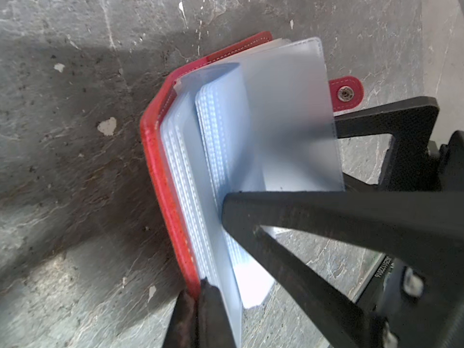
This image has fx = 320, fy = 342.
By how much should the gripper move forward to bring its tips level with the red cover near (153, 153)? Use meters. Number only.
0.013
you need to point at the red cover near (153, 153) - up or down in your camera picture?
up
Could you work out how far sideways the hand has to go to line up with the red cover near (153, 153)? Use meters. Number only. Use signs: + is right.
-0.011
